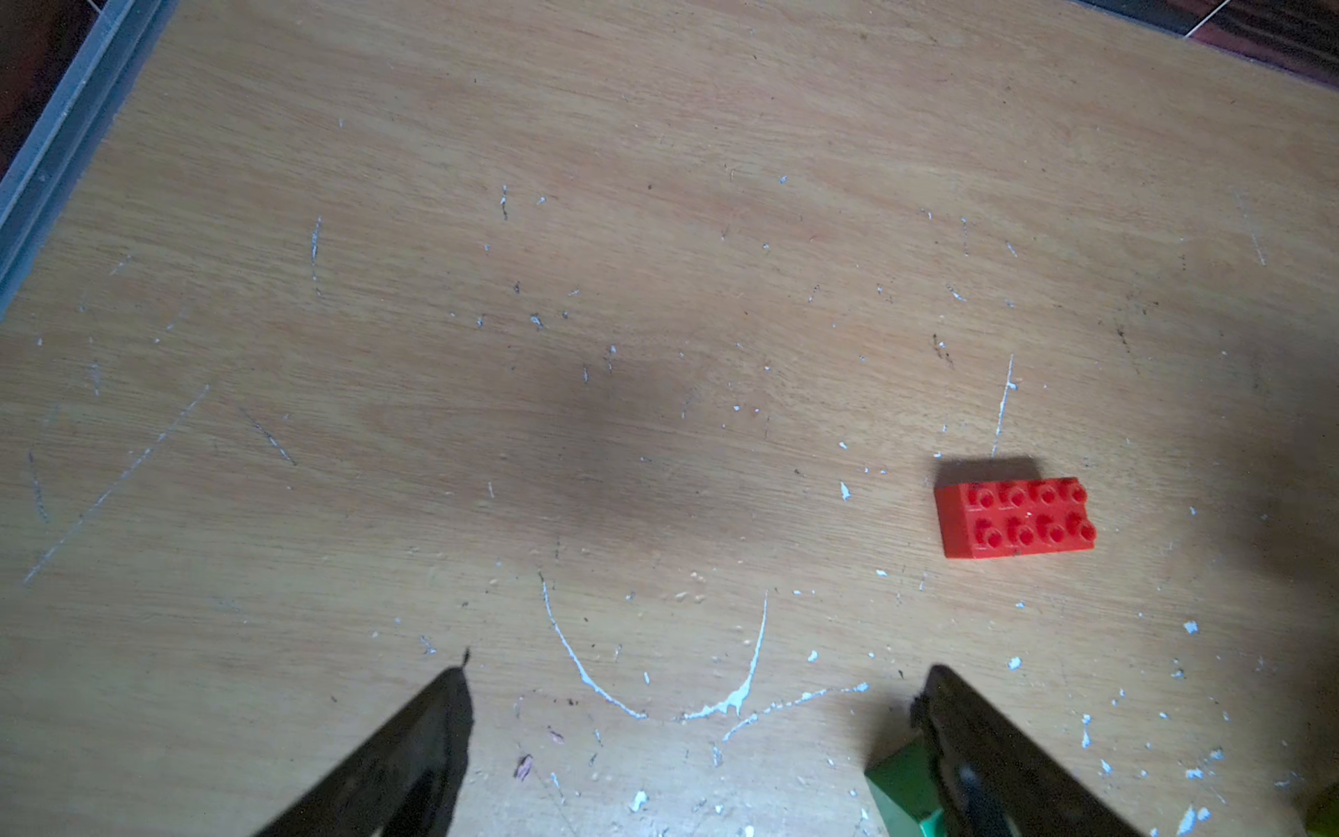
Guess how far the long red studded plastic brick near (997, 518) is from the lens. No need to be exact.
Depth: 22 cm.
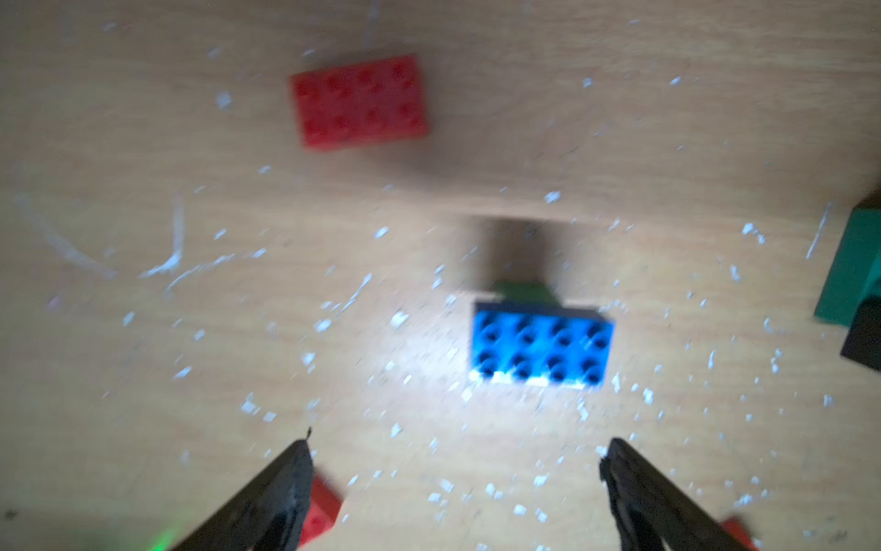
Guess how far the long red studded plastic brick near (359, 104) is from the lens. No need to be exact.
Depth: 15 cm.
